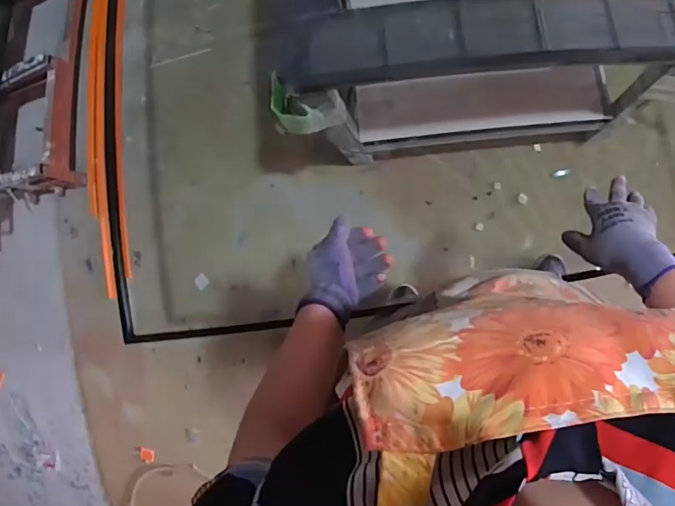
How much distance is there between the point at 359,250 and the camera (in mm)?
641

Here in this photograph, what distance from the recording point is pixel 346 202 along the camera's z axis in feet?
4.566

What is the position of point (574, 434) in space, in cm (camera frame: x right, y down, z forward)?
(10.3, 8.2, 20.2)

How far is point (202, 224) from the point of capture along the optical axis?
146.2cm

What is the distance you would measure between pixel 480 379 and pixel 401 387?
0.039m

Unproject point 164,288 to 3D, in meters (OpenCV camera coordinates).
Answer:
(-0.519, 0.109, 1.495)

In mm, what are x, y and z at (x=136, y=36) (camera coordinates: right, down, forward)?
(-681, -705, 1520)

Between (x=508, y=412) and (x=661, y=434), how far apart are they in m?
0.077

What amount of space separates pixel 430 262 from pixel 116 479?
120.6 centimetres

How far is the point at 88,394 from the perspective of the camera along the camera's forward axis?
1519 millimetres

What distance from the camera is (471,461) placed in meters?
0.227

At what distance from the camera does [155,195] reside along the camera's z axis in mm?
1479

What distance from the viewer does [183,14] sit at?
4.865ft

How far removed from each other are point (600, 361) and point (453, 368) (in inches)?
2.90

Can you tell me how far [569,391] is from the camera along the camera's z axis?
21.6 cm

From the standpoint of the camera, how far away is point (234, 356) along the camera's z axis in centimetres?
146.7
